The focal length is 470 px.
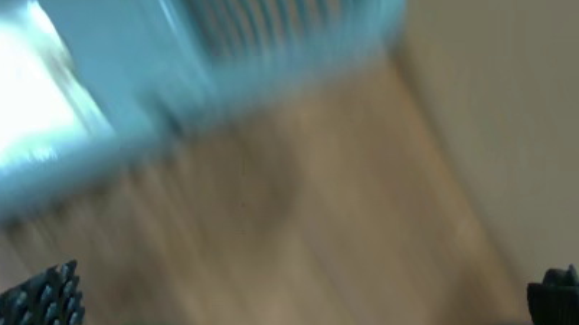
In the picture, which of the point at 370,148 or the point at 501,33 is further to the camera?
the point at 370,148

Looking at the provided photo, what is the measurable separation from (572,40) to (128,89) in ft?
1.409

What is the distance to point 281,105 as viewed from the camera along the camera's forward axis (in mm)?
547

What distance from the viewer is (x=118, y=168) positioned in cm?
45.7

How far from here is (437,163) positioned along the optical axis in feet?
2.073

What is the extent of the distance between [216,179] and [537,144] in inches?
14.10

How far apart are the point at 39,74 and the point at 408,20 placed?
0.419m

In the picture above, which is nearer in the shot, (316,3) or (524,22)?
(316,3)

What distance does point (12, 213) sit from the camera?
41.3 cm

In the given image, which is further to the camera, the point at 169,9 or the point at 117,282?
the point at 169,9

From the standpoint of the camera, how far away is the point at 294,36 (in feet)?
1.100

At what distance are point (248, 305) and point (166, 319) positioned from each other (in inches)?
3.23

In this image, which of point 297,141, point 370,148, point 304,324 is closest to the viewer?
point 304,324

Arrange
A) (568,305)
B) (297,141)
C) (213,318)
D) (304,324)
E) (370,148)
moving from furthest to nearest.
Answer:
1. (370,148)
2. (297,141)
3. (304,324)
4. (213,318)
5. (568,305)

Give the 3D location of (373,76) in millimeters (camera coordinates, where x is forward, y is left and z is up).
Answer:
(615, -113, 115)

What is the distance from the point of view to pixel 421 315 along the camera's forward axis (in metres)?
0.573

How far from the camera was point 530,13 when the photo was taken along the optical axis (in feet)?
1.481

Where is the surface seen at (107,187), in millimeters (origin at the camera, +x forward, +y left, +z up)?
(450, 172, -23)

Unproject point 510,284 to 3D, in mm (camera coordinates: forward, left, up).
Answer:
(644, -306, -168)

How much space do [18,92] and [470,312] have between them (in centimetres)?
56.3

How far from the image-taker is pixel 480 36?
1.669ft

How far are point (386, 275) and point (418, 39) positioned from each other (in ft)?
0.967

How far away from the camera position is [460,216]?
2.068 feet
